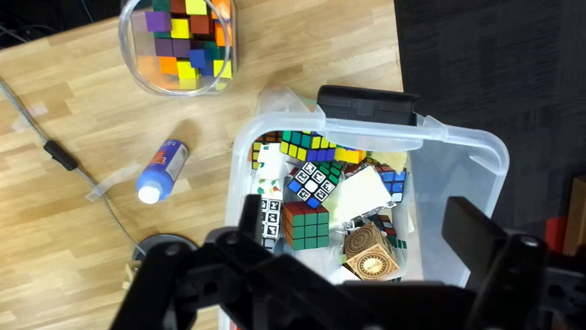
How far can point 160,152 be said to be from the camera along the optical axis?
55.0 cm

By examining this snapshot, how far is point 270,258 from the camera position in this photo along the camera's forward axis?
0.098 meters

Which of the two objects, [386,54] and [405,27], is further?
[405,27]

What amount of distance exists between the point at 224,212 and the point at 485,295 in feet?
2.091

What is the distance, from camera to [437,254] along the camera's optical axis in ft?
1.649

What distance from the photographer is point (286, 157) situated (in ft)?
1.631

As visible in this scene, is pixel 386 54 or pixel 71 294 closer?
pixel 386 54

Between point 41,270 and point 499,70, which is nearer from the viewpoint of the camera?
point 41,270

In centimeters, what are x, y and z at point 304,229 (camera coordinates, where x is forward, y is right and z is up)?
(48.5, 1.6, -9.0)

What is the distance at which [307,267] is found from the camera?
0.309 ft

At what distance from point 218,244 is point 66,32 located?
0.574 meters

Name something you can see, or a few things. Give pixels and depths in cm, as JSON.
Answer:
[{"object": "brown cube", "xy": [371, 253], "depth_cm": 49.0}]

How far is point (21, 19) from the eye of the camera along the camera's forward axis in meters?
1.154

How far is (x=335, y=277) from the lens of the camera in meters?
0.519

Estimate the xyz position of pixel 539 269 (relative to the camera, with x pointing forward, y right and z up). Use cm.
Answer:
(9.5, 6.9, -2.9)

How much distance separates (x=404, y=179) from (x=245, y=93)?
30.5 cm

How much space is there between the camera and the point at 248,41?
558 mm

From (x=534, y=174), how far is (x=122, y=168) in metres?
1.770
